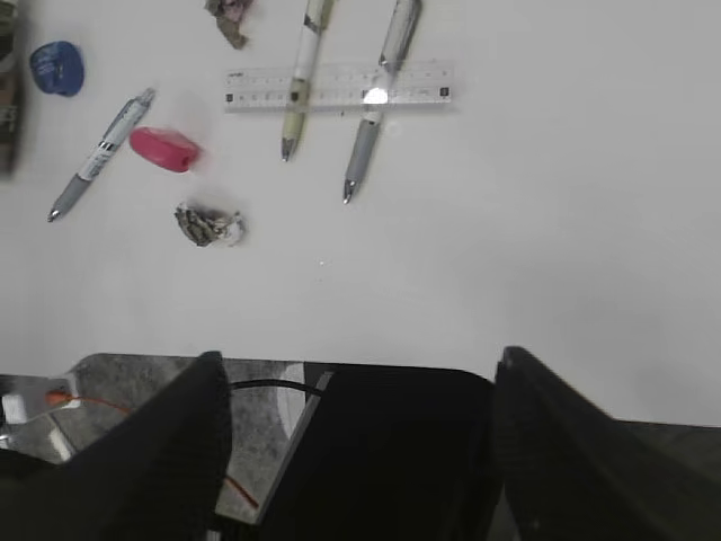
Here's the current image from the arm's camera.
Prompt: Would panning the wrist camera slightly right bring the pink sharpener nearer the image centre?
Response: No.

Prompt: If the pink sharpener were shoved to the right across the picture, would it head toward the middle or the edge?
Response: The middle.

